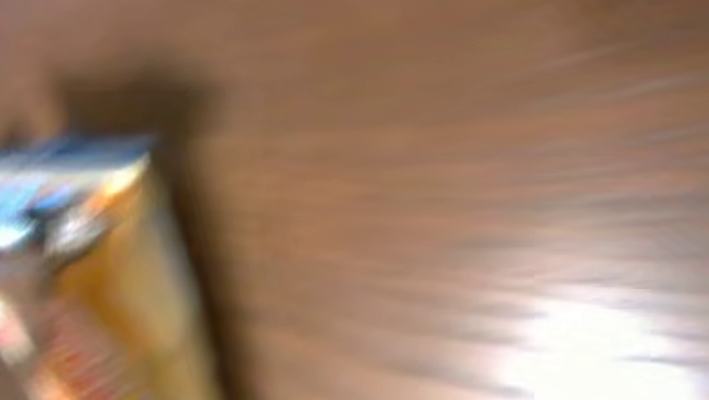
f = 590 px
Prompt: does the camera sit more than 11 centimetres from the spot at column 580, row 160
1: Yes
2: No
Response: 1

Prompt: does the camera sit more than 15 centimetres from the spot at column 131, row 104
1: Yes
2: No
Response: 1

Prompt: does the camera sit more than 23 centimetres from the spot at column 566, row 297
1: Yes
2: No
Response: 2

Prompt: does the camera sit more than 50 centimetres from the spot at column 9, row 275
1: Yes
2: No
Response: 2

Prompt: does the camera sit more than 11 centimetres from the spot at column 189, row 128
1: Yes
2: No
Response: 1

Prompt: does the camera sit more than 50 centimetres from the spot at column 382, row 168
1: Yes
2: No
Response: 2

Prompt: How far apart are the spot at column 566, row 297 and the spot at column 189, row 128 in real space, point to point?
1: 16 centimetres
2: 31 centimetres
Response: 1

Prompt: Find the real distance, not the image one, between the spot at column 131, row 104 and the spot at column 666, row 126.
1: 12 centimetres
2: 70 centimetres
3: 39 centimetres
4: 22 centimetres
Response: 4

